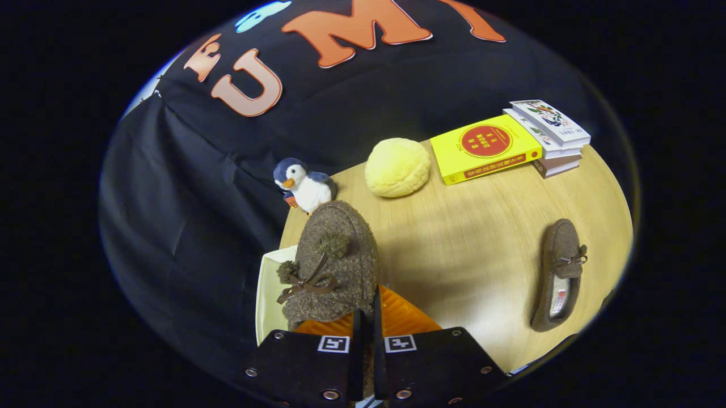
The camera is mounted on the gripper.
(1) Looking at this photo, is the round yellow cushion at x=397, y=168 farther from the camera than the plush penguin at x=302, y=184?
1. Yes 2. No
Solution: 2
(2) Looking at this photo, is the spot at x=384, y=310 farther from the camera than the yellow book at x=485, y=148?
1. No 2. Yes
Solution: 1
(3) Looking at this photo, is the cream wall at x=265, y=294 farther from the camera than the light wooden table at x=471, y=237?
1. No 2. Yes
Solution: 1
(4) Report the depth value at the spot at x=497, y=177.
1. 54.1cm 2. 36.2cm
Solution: 2
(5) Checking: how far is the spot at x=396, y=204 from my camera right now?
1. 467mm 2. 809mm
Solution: 1
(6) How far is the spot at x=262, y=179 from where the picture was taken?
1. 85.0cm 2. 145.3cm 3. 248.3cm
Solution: 1
